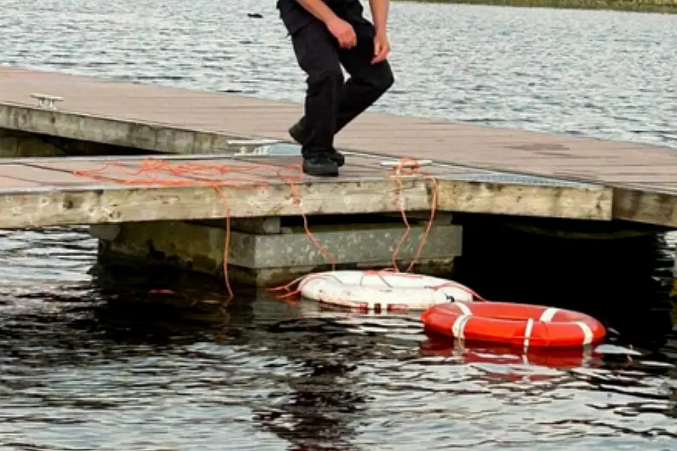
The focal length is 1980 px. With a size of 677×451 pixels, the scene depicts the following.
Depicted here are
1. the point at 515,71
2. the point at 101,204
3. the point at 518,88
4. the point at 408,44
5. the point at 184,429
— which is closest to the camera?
the point at 184,429

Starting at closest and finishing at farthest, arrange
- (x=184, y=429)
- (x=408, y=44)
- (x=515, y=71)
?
(x=184, y=429) → (x=515, y=71) → (x=408, y=44)

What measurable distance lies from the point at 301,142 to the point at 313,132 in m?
0.30

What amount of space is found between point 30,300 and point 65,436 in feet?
11.5

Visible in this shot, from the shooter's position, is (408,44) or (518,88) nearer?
(518,88)

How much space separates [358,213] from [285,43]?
49.4m

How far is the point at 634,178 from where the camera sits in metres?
13.6

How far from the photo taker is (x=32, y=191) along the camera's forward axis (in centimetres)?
1162

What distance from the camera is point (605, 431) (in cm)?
960

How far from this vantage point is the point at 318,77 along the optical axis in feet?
40.3

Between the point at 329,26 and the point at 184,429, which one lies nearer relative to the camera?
the point at 184,429

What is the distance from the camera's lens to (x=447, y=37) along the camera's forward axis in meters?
73.4

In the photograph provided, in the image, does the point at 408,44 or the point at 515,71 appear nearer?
the point at 515,71

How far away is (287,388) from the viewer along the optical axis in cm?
1025

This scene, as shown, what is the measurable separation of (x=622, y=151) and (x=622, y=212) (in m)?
2.92

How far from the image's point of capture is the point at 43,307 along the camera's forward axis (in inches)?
485

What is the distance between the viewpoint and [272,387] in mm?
10273

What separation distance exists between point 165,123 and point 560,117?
53.9 ft

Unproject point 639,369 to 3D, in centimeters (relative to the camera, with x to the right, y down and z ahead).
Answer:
(169, 81, 1109)

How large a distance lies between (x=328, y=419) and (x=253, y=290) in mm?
3398

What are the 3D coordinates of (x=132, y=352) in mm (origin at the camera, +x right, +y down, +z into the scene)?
(-1154, 713, 11062)

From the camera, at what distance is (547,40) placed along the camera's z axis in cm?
7394

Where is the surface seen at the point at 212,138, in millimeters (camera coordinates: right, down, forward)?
(-1001, -693, 15695)
